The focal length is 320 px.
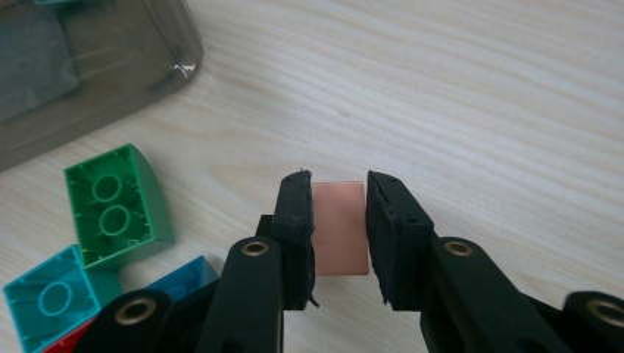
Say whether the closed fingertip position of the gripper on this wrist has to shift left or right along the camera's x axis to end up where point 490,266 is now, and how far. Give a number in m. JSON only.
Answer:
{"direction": "right", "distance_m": 0.028}

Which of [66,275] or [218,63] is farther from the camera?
[218,63]

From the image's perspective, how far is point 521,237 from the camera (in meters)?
0.148

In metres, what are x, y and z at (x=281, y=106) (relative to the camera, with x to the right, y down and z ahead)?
(-0.016, -0.038, 0.175)

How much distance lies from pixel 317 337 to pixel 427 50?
16.2cm

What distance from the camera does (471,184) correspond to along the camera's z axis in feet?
0.515

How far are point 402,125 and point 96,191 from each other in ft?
0.492

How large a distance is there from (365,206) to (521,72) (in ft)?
0.449

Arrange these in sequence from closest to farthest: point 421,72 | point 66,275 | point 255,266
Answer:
point 255,266, point 66,275, point 421,72

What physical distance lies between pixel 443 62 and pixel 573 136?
0.076m

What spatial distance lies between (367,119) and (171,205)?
110 millimetres

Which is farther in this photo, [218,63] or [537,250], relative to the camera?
[218,63]

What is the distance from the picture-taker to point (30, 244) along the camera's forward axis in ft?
0.520

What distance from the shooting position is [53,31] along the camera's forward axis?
0.194m

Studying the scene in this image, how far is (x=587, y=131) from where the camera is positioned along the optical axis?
16.3 cm

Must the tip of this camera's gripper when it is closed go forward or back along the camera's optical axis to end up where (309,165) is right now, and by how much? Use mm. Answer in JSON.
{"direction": "forward", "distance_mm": 52}

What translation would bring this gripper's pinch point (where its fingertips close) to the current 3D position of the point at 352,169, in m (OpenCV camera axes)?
(0.012, -0.010, 0.050)

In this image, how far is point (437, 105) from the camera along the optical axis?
0.171 meters

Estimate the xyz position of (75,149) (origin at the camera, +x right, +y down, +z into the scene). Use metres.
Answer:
(-0.129, -0.015, 0.173)

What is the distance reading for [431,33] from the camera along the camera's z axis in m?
0.186

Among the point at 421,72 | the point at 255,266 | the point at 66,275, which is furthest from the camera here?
the point at 421,72

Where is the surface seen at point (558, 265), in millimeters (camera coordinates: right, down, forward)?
(112, 41, 144)

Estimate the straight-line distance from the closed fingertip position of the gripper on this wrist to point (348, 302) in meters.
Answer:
0.060

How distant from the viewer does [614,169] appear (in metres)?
0.156

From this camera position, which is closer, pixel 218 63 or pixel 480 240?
pixel 480 240

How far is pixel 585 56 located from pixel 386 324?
0.595 feet

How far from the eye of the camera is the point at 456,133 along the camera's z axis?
16.6 cm
